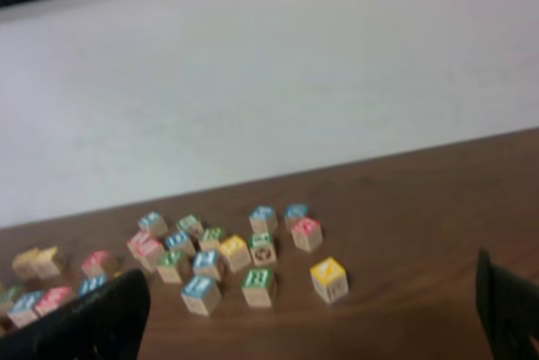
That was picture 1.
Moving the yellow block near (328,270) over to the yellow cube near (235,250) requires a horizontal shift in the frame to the left.
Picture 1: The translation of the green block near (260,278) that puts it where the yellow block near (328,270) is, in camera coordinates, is 0.076 m to the right, 0.012 m up and 0.011 m back.
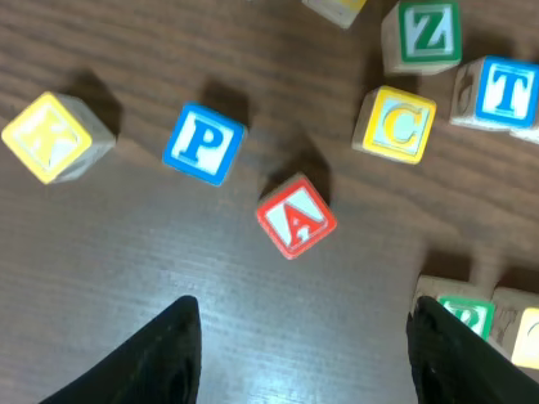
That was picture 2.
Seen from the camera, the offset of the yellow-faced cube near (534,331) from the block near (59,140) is 0.228 m to the right, 0.095 m down and 0.021 m forward.
